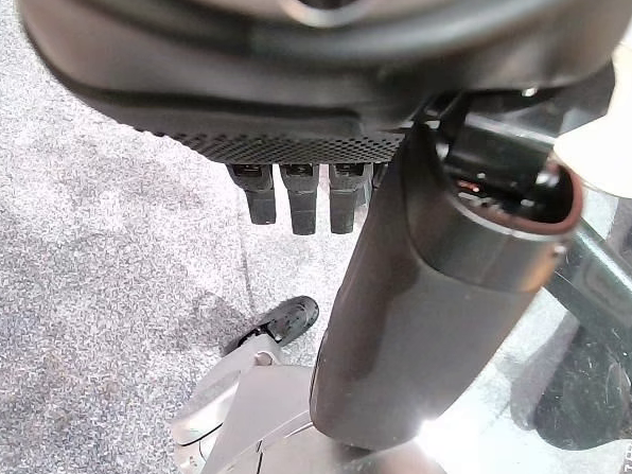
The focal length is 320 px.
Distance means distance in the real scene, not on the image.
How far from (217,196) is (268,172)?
0.517 m

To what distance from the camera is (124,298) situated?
0.548 metres

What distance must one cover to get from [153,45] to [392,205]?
0.045 metres

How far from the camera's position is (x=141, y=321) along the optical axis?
0.542 metres

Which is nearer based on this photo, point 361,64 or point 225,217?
point 361,64

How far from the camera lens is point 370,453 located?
0.332 feet

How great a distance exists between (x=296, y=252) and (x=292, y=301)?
9.3 cm

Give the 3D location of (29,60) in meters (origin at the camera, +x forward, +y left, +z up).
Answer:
(0.633, 0.541, 0.331)

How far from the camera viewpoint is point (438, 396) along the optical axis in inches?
2.84

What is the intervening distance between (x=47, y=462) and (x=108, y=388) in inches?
5.08

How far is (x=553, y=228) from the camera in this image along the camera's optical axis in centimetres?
5.0

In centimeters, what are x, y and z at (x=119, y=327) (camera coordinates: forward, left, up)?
(53.5, 32.6, -15.0)

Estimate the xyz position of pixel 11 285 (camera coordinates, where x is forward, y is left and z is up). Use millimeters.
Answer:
(529, 494, -80)

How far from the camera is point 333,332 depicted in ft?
0.275

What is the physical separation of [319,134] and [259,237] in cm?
54.9

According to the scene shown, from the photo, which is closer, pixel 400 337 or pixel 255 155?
pixel 400 337

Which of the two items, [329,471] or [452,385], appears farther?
[329,471]

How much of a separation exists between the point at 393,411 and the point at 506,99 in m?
0.072

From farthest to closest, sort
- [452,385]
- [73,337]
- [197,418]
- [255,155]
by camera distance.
[73,337]
[197,418]
[255,155]
[452,385]

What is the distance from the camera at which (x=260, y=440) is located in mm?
153

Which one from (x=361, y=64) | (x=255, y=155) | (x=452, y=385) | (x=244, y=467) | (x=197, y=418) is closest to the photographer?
(x=361, y=64)

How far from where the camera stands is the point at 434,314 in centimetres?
6.0

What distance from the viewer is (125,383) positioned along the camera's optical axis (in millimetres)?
514
